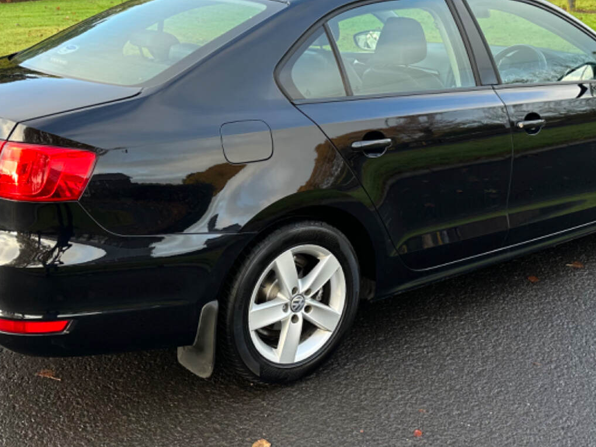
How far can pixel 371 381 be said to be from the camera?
323 centimetres

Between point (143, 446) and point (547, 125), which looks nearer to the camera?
point (143, 446)

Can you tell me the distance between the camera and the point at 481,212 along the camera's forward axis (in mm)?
3611

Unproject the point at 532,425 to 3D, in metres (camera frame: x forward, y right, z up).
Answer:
(2.95, 0.89, -0.76)

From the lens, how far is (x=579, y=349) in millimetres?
3508

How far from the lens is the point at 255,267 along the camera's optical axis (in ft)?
9.40

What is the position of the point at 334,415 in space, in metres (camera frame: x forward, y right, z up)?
(2.99, 0.14, -0.75)

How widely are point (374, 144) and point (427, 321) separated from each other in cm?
108

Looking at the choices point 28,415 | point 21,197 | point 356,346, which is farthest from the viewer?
point 356,346

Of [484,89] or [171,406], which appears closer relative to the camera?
[171,406]

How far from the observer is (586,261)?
4.52 meters

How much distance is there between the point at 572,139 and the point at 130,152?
2415 millimetres

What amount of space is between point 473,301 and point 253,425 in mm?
1557

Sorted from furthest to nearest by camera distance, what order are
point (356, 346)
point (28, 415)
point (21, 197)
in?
point (356, 346) → point (28, 415) → point (21, 197)

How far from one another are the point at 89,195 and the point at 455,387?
1.70 m

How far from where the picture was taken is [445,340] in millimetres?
3562

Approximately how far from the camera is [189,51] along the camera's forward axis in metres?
2.97

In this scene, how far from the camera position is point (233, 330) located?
9.45 ft

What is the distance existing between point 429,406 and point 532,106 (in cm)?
158

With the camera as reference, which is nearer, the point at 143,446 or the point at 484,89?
the point at 143,446

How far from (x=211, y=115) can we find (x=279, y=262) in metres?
0.64

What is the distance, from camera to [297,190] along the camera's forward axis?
9.44 feet

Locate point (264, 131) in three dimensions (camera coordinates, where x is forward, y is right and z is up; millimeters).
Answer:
(2829, -125, 350)
